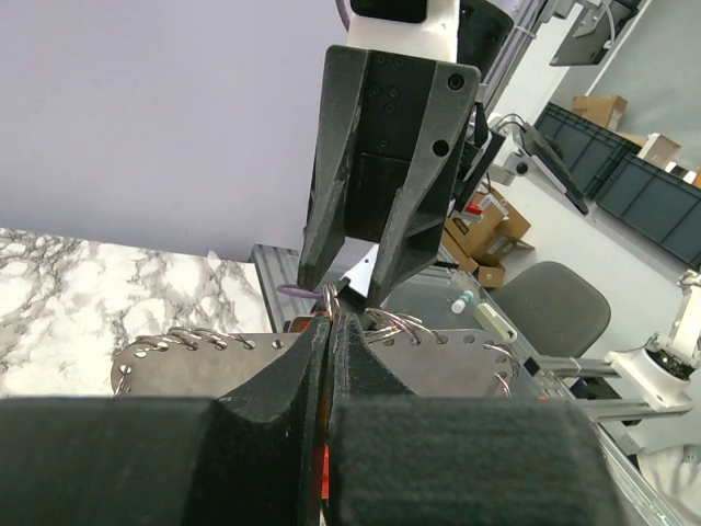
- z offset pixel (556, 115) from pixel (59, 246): 198 cm
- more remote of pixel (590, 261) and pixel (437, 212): pixel (590, 261)
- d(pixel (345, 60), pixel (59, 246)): 58 cm
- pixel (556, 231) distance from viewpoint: 270 cm
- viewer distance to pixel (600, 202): 237 cm
